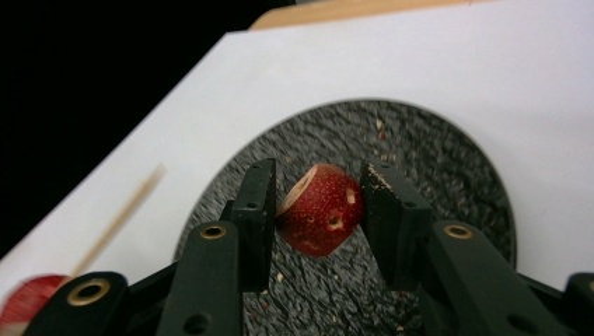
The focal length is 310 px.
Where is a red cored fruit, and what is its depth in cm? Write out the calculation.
Location: (322, 207)
Opposite edges: (294, 247), (348, 175)
Size in pixels = √((348 − 294)² + (247 − 175)²) = 90 px
Actual size ≈ 2.8 cm
Distance from the camera = focal length × actual size / size in pixels = 310 × 2.8 / 90 = 9.6 cm
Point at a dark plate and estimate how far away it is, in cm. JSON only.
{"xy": [328, 297], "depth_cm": 16.1}
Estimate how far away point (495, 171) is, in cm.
14.5
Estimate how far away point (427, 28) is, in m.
0.279
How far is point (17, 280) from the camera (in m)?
0.376
